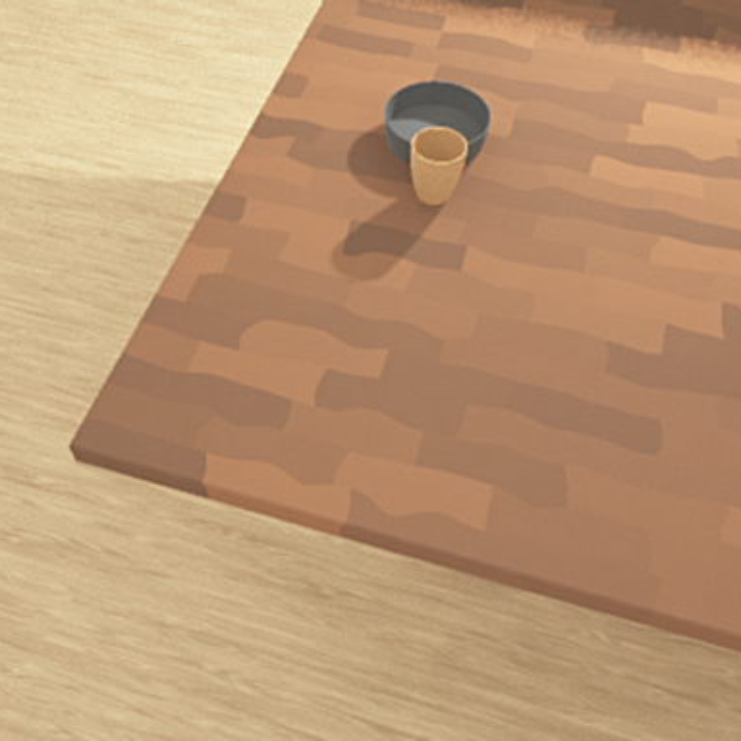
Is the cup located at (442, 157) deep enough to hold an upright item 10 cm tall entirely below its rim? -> No.
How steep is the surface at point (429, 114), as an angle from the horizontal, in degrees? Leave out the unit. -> 1
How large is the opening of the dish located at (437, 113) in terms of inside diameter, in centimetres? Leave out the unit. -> 12
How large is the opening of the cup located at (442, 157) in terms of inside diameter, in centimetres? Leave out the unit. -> 5
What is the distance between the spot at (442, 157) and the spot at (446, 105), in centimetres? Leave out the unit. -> 13
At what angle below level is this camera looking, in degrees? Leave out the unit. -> 54
